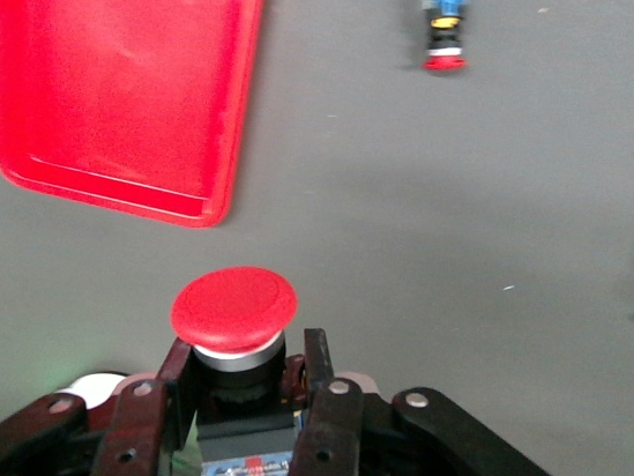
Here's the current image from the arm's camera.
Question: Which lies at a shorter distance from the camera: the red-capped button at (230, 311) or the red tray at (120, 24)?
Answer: the red-capped button

